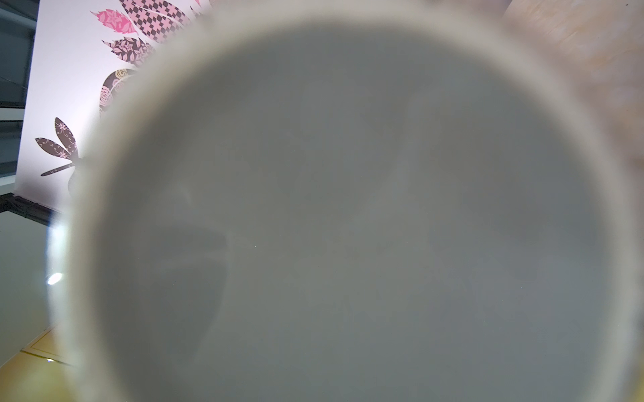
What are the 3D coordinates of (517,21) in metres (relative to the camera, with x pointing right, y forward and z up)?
(0.406, 0.445, 0.313)

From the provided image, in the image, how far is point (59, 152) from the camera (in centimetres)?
59.6

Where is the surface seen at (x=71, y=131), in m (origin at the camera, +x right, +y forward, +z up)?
(-0.626, 0.584, 0.143)

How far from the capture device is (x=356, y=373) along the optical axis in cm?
8.3

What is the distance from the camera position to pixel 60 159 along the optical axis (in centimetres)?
60.1

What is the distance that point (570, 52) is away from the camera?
32.2 centimetres

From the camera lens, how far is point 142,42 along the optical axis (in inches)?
21.17

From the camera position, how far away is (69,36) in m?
0.526

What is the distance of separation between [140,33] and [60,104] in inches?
10.68

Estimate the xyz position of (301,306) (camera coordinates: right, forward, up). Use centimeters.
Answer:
(-0.4, 8.9, -4.3)

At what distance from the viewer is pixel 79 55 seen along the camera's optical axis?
538mm

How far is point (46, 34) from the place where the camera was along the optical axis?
1.710 ft

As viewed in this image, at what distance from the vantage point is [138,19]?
524 mm
